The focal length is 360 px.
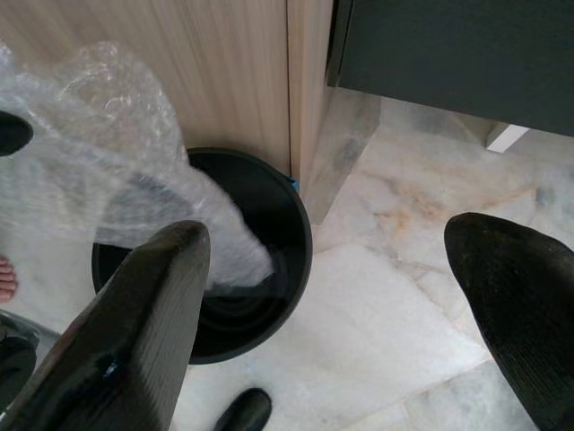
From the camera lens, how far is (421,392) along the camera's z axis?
0.650 m

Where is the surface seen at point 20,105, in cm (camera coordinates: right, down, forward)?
(-13.5, -5.3, 18.5)

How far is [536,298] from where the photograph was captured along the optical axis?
0.066 metres

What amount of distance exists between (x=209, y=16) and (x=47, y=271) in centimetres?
66.2

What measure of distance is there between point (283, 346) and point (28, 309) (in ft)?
1.691

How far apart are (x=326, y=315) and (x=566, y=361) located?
2.150 feet

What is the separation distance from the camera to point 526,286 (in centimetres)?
6.9

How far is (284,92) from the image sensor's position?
1.344 ft

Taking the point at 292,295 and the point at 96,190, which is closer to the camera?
the point at 96,190

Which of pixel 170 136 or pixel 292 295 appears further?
pixel 292 295

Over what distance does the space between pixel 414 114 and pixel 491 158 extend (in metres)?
0.193

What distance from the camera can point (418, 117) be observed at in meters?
0.816

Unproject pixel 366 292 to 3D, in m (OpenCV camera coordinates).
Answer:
(0.160, 0.161, 0.705)

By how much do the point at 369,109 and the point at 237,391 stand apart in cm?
64.6

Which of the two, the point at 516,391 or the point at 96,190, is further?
the point at 96,190

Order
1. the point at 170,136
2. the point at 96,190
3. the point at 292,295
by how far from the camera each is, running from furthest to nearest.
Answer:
the point at 292,295 → the point at 170,136 → the point at 96,190

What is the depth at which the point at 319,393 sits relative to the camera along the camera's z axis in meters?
0.650

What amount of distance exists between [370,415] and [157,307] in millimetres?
698

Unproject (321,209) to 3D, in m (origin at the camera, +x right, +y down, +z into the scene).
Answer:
(0.077, -0.001, 0.760)

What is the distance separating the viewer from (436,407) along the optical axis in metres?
0.644

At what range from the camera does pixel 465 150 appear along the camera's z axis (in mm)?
794

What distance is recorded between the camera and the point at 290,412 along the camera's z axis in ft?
2.107

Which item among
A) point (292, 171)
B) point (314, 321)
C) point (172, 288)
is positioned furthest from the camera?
point (314, 321)
